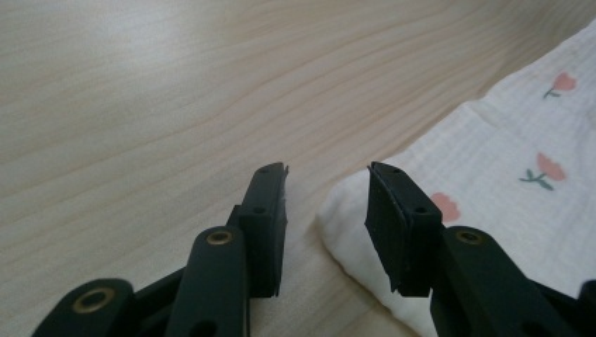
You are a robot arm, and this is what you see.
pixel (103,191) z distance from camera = 11.0cm
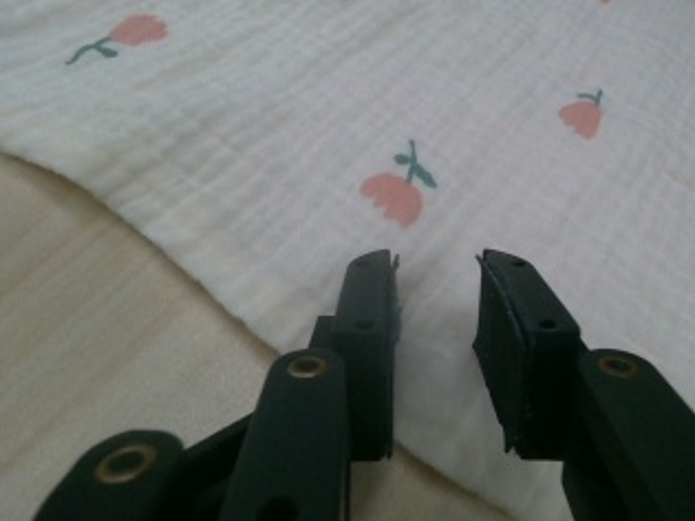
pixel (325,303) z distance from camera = 11.9cm
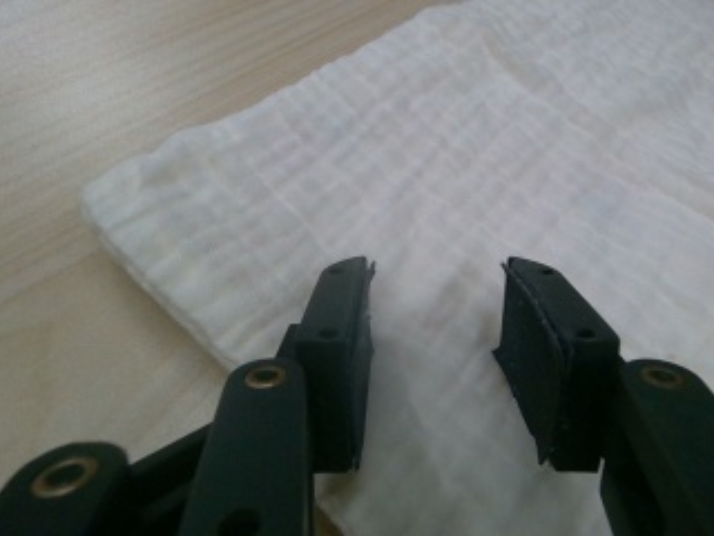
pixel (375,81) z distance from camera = 15.7cm
